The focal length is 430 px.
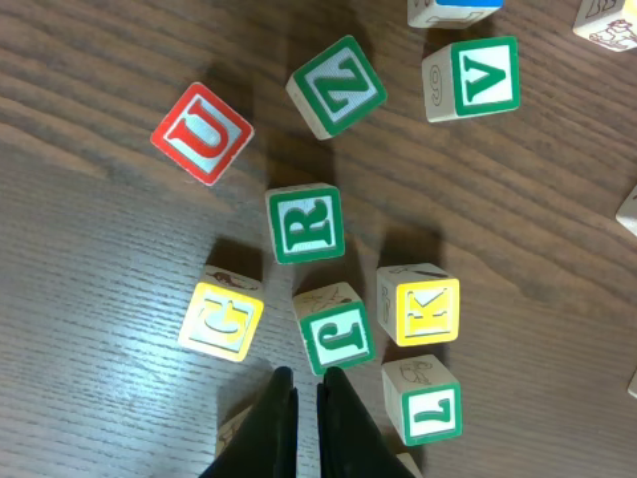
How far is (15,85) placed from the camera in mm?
180

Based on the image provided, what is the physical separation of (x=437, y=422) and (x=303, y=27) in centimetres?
19.7

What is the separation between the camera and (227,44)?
191 millimetres

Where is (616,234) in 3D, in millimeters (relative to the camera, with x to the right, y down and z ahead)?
(165, -3, 242)

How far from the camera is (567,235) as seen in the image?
0.24 metres

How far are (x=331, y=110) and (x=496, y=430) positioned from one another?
207mm

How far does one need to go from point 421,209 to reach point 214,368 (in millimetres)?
133

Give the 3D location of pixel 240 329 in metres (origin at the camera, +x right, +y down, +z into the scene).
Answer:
(-0.034, 0.039, 0.185)

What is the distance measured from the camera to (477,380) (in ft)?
0.80

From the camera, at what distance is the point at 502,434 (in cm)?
25.4

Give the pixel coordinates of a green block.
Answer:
(336,331)

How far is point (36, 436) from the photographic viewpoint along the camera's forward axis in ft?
0.68

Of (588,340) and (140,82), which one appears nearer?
(140,82)

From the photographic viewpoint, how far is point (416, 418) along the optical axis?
207mm

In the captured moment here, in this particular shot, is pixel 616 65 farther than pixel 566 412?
No

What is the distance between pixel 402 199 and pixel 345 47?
0.08 metres

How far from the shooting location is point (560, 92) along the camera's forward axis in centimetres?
22.2
